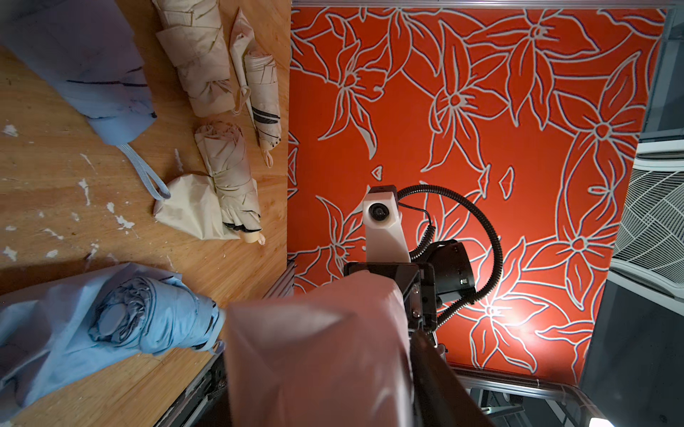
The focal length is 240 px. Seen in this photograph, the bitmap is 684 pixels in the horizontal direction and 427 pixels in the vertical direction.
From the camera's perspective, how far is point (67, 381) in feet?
0.624

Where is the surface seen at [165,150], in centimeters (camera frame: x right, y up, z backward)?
(-20.7, 6.0, -27.4)

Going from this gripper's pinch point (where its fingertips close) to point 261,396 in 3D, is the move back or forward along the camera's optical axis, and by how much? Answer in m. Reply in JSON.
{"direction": "back", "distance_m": 0.035}

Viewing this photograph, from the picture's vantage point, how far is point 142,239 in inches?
10.01

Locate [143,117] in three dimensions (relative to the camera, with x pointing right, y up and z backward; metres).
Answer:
(-0.181, 0.075, -0.213)

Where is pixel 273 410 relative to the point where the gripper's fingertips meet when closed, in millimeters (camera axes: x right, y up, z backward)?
(-18, 3, 36)

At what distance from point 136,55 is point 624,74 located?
99.5cm

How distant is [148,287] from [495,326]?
87.9cm

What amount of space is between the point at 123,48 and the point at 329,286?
9.14 inches

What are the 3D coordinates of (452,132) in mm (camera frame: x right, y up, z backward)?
(303, 198, -680)

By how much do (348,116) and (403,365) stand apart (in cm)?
70.4

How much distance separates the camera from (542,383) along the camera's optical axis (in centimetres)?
74.0

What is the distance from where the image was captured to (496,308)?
73.7 centimetres

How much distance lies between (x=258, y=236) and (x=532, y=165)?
733 mm

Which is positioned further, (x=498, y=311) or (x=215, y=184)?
(x=498, y=311)

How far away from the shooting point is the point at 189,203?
0.291 meters

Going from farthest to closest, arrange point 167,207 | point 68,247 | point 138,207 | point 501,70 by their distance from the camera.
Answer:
point 501,70, point 167,207, point 138,207, point 68,247

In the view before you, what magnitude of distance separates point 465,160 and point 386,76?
31.8 cm

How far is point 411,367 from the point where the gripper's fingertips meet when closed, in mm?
26

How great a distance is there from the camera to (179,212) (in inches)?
11.22

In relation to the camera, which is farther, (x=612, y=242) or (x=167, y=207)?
(x=612, y=242)

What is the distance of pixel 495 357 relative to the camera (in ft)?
2.501

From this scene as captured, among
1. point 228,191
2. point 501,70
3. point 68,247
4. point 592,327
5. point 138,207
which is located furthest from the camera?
point 592,327

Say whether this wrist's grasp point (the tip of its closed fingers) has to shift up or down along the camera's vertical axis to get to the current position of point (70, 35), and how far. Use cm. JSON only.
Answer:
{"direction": "up", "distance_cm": 15.2}

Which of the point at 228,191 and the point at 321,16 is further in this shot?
the point at 321,16

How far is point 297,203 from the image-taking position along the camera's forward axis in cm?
76.9

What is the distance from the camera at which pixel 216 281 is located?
388 millimetres
